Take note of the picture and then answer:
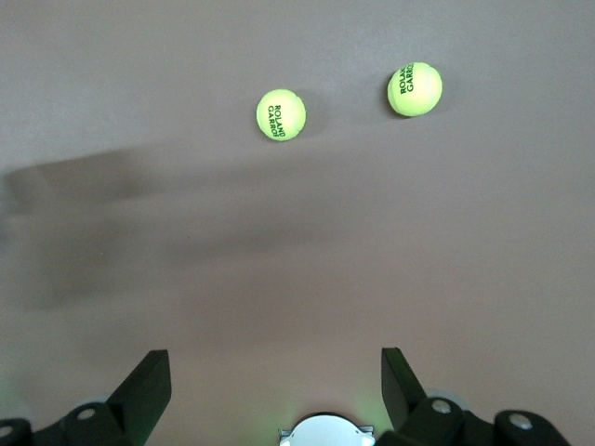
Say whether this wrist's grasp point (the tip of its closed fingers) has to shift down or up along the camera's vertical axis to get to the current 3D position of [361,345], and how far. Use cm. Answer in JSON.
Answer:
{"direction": "down", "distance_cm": 15.5}

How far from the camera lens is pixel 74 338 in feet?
2.207

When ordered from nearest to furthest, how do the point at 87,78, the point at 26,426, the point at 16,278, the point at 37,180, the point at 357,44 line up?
the point at 26,426 → the point at 357,44 → the point at 87,78 → the point at 37,180 → the point at 16,278

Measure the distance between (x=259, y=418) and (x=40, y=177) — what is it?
588 millimetres

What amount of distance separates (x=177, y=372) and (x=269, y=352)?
186mm

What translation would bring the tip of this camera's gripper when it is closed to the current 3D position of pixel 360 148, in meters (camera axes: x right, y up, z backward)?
(0.101, 0.173, -0.371)

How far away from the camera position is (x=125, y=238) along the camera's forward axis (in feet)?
1.973

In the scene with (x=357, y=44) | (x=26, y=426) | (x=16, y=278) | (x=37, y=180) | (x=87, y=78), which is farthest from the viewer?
(x=16, y=278)

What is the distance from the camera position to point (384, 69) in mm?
499

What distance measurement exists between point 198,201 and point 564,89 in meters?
0.554

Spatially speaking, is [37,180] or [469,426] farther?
[37,180]

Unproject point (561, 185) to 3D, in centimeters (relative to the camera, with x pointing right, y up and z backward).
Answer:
(39.1, 5.9, -53.2)

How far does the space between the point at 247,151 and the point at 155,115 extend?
0.485ft

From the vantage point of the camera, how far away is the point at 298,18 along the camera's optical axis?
1.596 ft

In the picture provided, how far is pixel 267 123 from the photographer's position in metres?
0.474

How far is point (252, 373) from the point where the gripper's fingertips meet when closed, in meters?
0.560

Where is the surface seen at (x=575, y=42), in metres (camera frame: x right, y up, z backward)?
(0.367, 0.242, -0.474)

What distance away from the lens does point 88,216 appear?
593 mm

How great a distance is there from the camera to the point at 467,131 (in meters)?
0.518

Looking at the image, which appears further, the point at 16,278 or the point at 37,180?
the point at 16,278

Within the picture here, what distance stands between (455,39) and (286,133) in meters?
0.261

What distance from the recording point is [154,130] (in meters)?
0.544

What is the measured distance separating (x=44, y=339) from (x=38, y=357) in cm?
4.7

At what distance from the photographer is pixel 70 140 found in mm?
556

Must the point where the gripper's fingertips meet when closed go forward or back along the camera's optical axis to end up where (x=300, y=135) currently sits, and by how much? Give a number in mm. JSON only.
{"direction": "forward", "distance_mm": 370}

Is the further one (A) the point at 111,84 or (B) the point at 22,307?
(B) the point at 22,307

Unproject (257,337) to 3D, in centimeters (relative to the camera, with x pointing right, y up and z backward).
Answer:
(-7.7, -20.4, -64.8)
